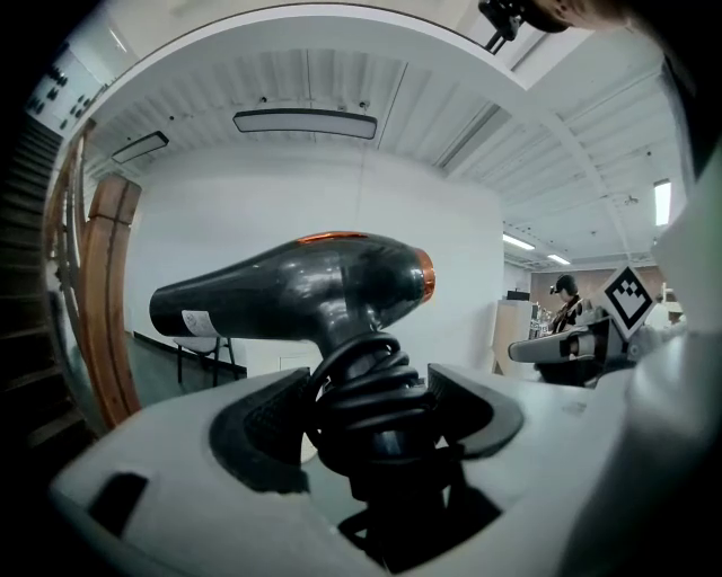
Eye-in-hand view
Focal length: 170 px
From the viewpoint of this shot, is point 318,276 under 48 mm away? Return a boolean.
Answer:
False
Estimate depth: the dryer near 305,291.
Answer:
10.4 cm
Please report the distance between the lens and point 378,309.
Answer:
11.5 cm
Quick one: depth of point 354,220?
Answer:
159.9 cm
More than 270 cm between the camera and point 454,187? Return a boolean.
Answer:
False
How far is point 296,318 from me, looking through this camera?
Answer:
10.5 cm
